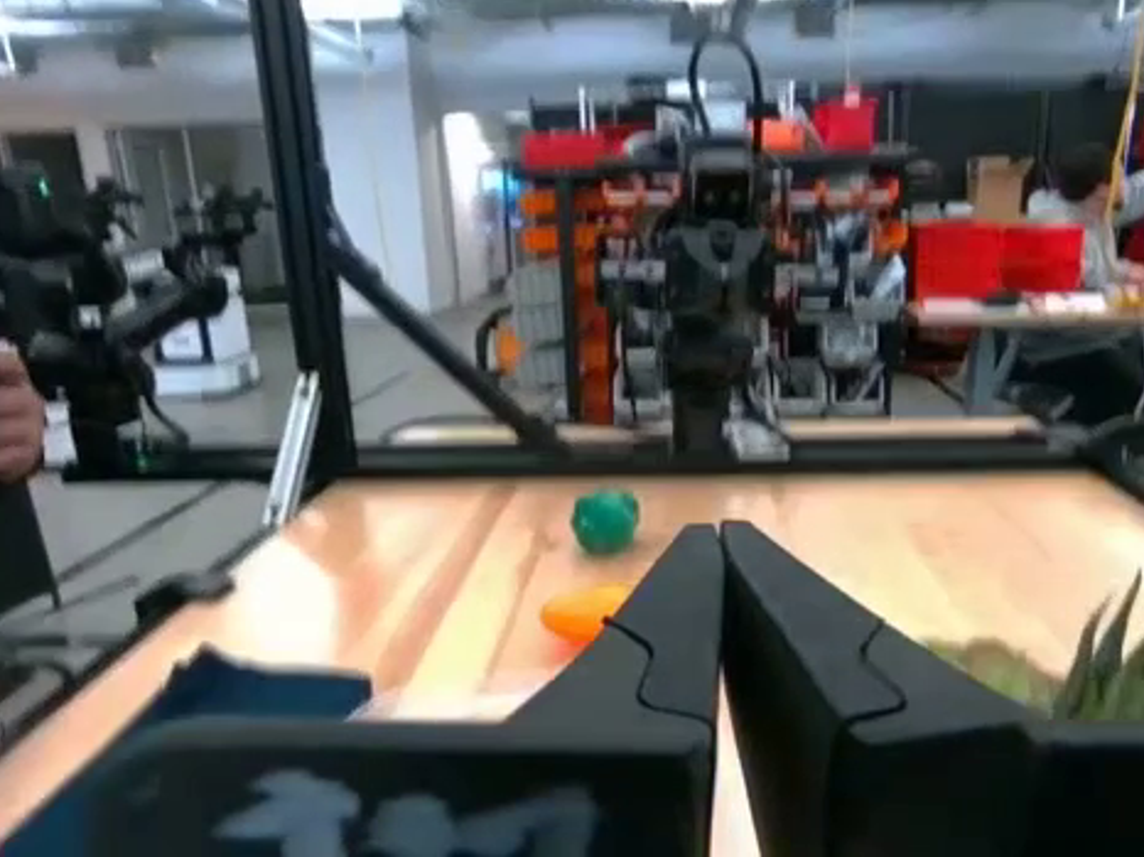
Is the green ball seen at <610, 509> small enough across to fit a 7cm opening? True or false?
true

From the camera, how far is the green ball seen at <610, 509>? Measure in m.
0.581m

